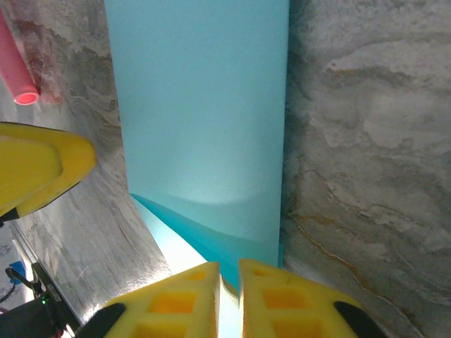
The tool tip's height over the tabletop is 2.2 centimetres.
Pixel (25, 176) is 5.9 centimetres above the tabletop.
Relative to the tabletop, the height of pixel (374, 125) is 0.0 centimetres.
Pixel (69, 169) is 3.1 centimetres above the tabletop.
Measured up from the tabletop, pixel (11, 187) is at 6.4 centimetres.
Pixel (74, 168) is 2.9 centimetres above the tabletop.
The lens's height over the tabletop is 8.3 centimetres.
